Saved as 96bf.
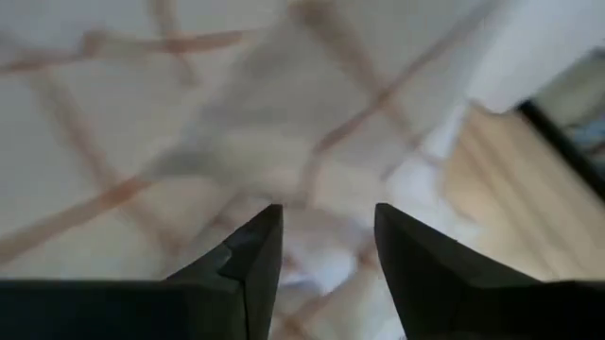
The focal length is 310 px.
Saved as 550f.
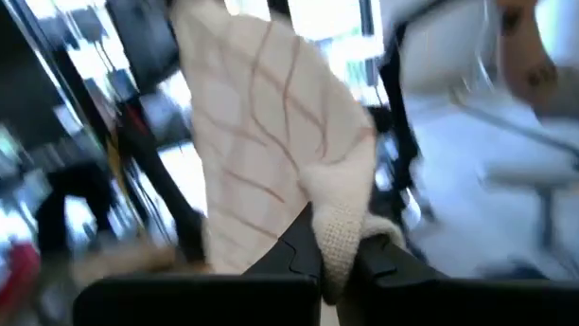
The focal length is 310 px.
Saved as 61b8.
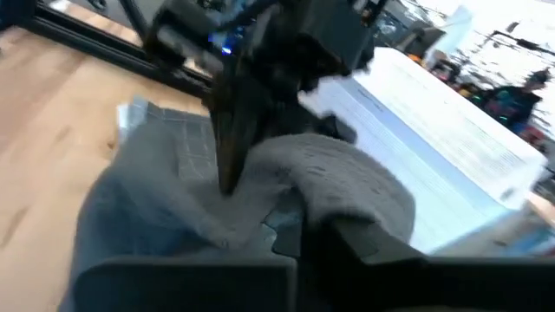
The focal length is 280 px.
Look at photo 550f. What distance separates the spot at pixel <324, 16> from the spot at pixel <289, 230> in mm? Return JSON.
{"value_mm": 2811}
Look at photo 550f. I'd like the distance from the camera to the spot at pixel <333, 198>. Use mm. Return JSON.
{"value_mm": 90}
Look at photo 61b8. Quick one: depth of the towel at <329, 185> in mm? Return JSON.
{"value_mm": 89}
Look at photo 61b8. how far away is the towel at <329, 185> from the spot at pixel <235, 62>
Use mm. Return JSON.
{"value_mm": 145}
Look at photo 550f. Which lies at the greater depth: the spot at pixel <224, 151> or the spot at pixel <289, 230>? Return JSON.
{"value": "spot at pixel <224, 151>"}
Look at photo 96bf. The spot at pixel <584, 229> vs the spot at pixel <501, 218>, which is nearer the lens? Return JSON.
{"value": "spot at pixel <501, 218>"}
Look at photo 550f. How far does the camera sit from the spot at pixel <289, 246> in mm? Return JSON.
{"value_mm": 71}
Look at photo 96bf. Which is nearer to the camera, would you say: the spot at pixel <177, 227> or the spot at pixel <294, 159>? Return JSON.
{"value": "spot at pixel <177, 227>"}
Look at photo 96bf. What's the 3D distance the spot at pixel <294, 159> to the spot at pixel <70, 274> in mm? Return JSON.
{"value_mm": 126}
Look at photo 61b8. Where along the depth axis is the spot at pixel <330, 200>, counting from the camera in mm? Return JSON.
{"value_mm": 83}
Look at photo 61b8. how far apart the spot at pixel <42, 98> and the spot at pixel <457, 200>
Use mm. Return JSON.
{"value_mm": 549}
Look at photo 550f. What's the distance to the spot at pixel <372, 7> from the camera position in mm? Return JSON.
{"value_mm": 2606}
